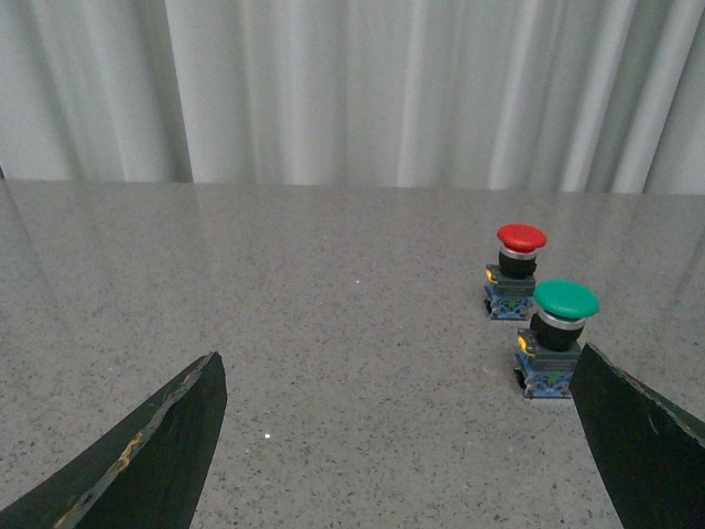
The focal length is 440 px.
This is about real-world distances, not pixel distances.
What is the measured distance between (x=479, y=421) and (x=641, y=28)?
1.950 feet

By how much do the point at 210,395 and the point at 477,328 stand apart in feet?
1.004

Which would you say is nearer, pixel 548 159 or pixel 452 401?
pixel 452 401

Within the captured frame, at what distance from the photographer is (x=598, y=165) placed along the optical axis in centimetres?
66.7

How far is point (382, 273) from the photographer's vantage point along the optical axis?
0.443 meters

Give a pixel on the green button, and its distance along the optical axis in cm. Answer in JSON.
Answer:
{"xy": [557, 351], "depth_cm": 27.8}

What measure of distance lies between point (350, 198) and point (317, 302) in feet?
0.917

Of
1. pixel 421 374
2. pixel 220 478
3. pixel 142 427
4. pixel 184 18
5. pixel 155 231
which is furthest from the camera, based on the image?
pixel 184 18

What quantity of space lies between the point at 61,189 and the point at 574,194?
79.1cm

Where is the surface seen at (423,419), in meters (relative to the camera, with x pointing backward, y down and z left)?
(-0.280, 0.095, -0.046)

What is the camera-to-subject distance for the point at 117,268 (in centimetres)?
45.4

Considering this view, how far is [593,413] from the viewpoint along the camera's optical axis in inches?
3.62

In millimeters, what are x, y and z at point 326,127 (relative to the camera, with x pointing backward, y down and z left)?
(-642, -210, 37)

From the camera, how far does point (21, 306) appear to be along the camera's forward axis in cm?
39.0

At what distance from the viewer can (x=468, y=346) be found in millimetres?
344

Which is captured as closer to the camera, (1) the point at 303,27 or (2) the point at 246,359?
(2) the point at 246,359

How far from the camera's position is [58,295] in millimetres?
407

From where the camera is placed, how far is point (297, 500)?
23.1 cm
